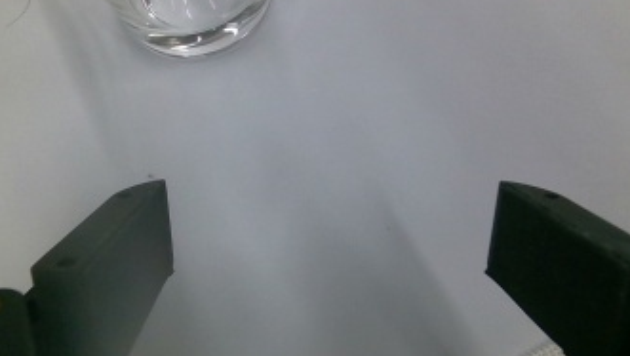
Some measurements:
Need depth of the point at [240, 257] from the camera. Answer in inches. about 5.6 in
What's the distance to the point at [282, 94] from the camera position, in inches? about 6.3 in
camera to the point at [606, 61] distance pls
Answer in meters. about 0.163 m
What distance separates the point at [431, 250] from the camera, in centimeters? about 14.4 cm
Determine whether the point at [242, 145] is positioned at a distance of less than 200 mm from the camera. yes
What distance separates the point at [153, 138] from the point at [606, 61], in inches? about 6.9 in
